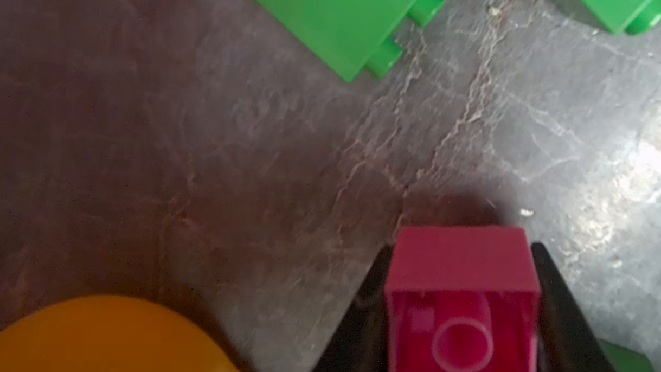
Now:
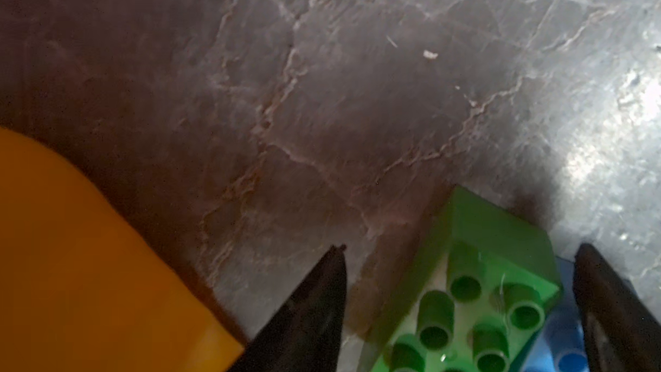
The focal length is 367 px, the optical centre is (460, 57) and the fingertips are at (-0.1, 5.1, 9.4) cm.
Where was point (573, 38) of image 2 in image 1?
[659, 191]
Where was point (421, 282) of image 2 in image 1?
out of view
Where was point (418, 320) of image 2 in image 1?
out of view
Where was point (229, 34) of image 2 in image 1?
[344, 204]
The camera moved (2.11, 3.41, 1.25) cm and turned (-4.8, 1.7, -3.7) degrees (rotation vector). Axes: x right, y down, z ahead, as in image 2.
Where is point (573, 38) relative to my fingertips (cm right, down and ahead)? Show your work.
Same point in image 1: (659, 191)
Lens distortion: small
With the camera's turn undone = (659, 191) rotated by (4.8, -1.7, 3.7) degrees = (632, 167)
Parallax in y = 167 − 38 = 129 px
Pixels from centre = 167 − 57 = 110 px
Depth = (focal length × move down − pixels from centre × move ahead) ÷ parallax = (367 × 3.41 − 110 × 1.25) ÷ 129 = (1251.47 − 137.5) ÷ 129 = 1113.97 ÷ 129 = 8.6 cm
Right of the camera = (x − centre x) × depth ÷ focal length = (573 − 460) × 8.6 ÷ 367 = 2.6 cm
Down from the camera = (y − centre y) × depth ÷ focal length = (38 − 57) × 8.6 ÷ 367 = -0.4 cm
Offset = (right, down, depth) − fingertips = (2.6, -0.4, 8.6) − (-0.1, 5.1, 9.4) = (2.7, -5.5, -0.8) cm
Between the fingers? no
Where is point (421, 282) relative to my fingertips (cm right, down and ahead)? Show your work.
Same point in image 1: out of view, so can't triangulate
Depth ≈ 9.3 cm
Right of the camera ≈ -1.0 cm
Down from the camera ≈ 5.3 cm
Offset = (right, down, depth) − fingertips = (-1.0, 5.3, 9.3) − (-0.1, 5.1, 9.4) = (-0.9, 0.2, -0.1) cm
Between the fingers? yes
